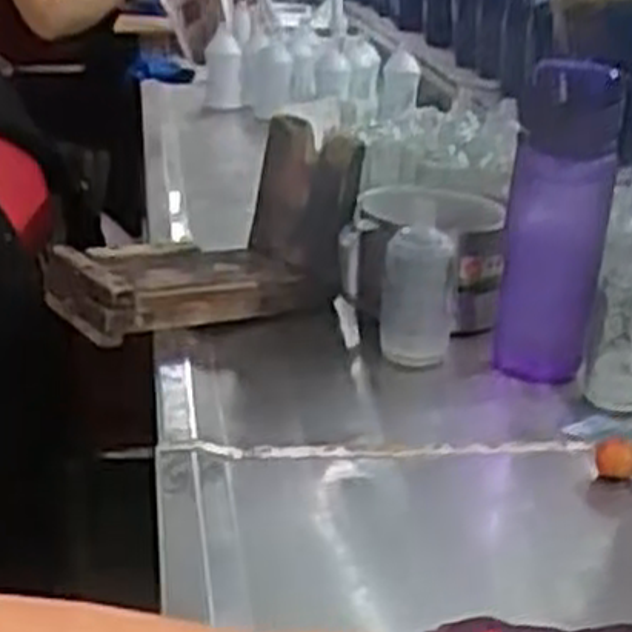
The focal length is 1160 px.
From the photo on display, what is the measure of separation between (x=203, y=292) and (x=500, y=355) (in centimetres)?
24.4

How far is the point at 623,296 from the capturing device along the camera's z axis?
835 mm

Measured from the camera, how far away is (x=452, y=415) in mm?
848

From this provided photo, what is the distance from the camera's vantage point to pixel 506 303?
0.924 metres

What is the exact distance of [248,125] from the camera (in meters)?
1.813

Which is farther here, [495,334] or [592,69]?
[495,334]

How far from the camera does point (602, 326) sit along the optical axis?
85.4cm

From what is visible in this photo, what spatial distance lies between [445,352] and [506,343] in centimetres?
6.0

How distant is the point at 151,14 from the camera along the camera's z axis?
250.9cm

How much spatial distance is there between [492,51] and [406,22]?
0.715 meters

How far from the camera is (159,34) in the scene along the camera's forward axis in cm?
248.4

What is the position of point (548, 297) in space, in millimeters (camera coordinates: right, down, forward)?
(177, -14, 886)

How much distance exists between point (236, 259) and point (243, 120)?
2.718ft

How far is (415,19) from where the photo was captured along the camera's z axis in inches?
101.28

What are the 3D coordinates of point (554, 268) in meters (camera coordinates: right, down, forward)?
(0.181, -0.036, 0.884)

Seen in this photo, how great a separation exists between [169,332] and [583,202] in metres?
0.335

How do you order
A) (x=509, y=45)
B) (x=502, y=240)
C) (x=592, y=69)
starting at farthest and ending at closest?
(x=509, y=45)
(x=502, y=240)
(x=592, y=69)

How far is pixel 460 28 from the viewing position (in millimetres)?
2273

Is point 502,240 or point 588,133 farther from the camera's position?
point 502,240

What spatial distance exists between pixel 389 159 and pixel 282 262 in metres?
0.253

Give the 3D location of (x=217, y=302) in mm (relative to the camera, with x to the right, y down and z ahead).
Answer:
(-79, -10, 952)

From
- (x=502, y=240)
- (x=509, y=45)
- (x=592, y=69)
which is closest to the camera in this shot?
(x=592, y=69)
